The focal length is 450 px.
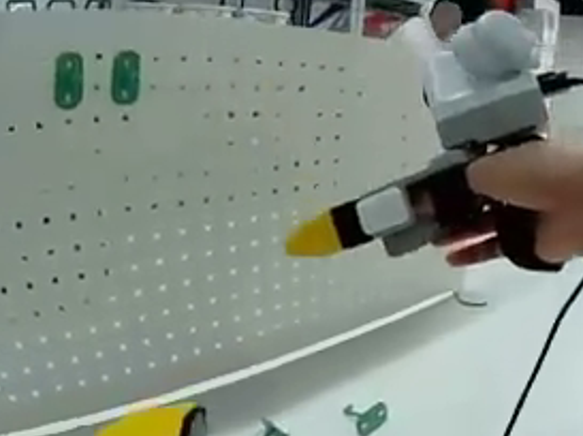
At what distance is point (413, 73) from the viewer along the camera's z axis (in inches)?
20.85

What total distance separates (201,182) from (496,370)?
389 millimetres

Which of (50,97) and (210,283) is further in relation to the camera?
(210,283)

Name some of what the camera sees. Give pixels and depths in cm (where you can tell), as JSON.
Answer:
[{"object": "black cable", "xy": [526, 400]}, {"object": "white pegboard mounting plate", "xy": [184, 208], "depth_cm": 41.6}]

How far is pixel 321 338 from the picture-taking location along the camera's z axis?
0.549m

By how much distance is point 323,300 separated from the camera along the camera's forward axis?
53.7 centimetres

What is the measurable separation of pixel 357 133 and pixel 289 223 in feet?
0.421

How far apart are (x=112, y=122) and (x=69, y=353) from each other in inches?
8.25

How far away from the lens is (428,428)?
1.289 ft

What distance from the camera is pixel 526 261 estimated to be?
25.0 centimetres

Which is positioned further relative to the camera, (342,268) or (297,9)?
(297,9)

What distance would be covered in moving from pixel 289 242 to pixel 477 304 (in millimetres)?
458

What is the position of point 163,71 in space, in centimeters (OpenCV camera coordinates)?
(-11.8, -12.2, 37.2)

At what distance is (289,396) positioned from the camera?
0.459 m

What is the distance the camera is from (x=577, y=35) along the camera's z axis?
435.1 cm

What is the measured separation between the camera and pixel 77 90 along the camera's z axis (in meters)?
0.337

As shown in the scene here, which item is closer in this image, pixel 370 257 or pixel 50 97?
pixel 50 97

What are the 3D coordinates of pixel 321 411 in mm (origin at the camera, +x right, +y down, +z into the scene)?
(21, 196, 433)
